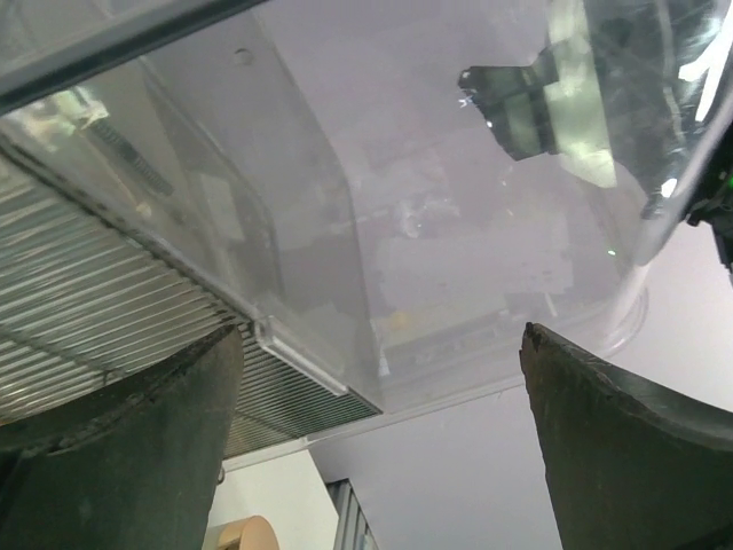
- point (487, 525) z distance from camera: 27 inches
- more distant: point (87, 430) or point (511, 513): Point (511, 513)
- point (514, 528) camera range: 27 inches
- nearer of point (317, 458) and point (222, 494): Point (222, 494)
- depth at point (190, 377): 4 inches
